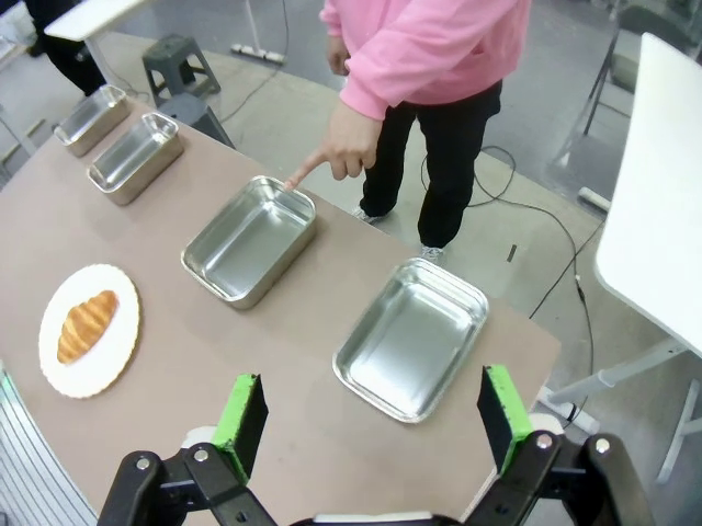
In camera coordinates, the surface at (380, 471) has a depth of 43.2 centimetres.
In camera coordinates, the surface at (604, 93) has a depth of 204.6 centimetres.
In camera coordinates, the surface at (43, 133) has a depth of 211.9 centimetres.
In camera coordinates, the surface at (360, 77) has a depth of 49.0 centimetres.
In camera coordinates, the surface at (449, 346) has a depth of 49.9 centimetres.
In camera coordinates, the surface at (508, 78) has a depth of 212.5 centimetres.
